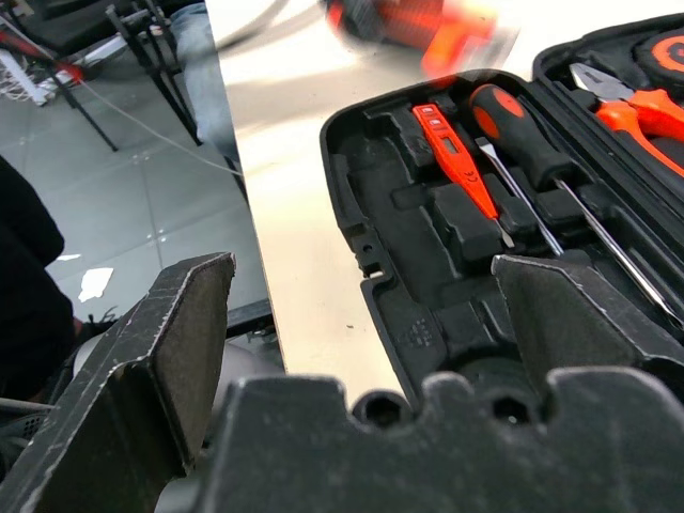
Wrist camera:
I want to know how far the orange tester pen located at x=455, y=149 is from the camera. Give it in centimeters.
25.4 cm
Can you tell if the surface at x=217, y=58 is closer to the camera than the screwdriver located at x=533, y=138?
no
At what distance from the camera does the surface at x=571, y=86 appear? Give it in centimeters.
28.0 cm
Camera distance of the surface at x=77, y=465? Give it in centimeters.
5.1 cm
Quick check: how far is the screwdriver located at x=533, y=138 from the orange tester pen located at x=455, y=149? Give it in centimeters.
4.4 cm
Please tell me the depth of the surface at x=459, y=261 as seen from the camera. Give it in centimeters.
22.0 cm
